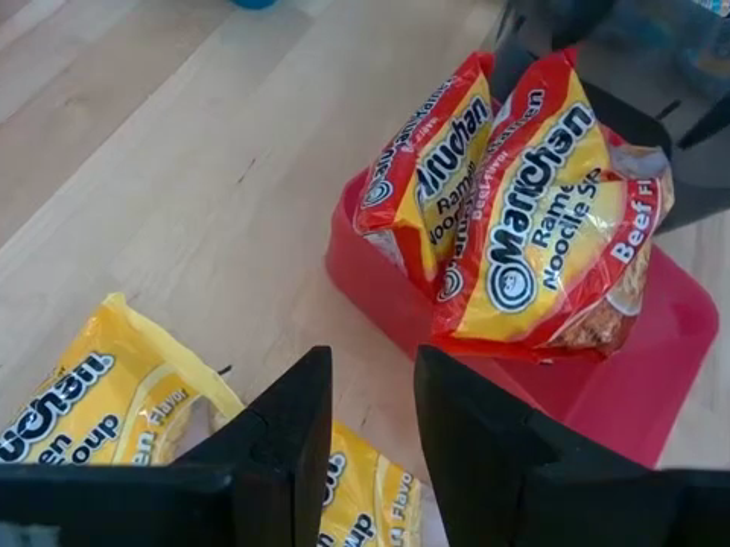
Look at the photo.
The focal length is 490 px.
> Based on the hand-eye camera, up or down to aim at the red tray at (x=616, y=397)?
Down
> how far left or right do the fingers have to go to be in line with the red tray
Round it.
Right: 6 in
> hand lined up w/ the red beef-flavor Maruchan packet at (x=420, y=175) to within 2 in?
Yes
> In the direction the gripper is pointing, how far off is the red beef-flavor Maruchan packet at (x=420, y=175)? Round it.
4 in
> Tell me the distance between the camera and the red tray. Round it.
11 in
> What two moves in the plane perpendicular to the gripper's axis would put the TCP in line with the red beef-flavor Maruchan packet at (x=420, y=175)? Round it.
Right: 1 in; up: 1 in
